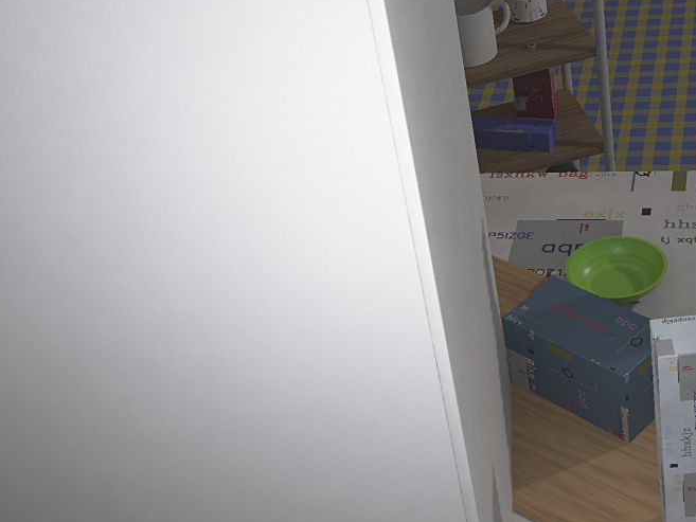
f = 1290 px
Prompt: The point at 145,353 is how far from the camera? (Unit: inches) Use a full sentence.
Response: The distance between the lens and the point at 145,353 is 25.9 inches.

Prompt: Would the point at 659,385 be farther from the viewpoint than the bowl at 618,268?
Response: no

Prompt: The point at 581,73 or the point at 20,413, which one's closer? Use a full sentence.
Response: Of the two, the point at 20,413 and the point at 581,73, the one nearest the camera is the point at 20,413.

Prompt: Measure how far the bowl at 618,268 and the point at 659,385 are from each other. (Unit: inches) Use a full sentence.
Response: The straight-line distance between the bowl at 618,268 and the point at 659,385 is 14.2 inches.

